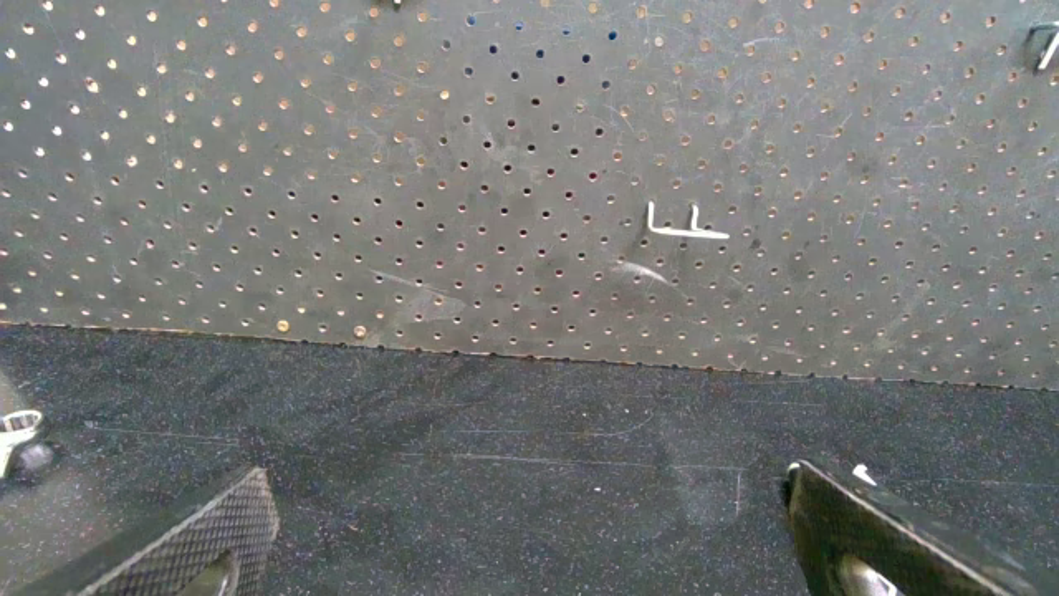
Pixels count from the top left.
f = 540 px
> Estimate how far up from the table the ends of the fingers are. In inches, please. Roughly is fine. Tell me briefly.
To bring its tips level with the table, the hand must descend 6 inches.
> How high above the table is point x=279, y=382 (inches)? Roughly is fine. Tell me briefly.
Measured up from the table, point x=279, y=382 is at 0 inches.
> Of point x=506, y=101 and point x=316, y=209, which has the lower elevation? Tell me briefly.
Of point x=506, y=101 and point x=316, y=209, point x=316, y=209 is lower.
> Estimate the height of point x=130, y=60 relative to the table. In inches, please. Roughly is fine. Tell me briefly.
Point x=130, y=60 is 7 inches above the table.
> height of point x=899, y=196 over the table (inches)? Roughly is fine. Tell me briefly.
Measured up from the table, point x=899, y=196 is at 5 inches.
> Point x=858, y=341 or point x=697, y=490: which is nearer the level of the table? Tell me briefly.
The one that's lower is point x=697, y=490.
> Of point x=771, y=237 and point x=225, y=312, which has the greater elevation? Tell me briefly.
The one that's higher is point x=771, y=237.
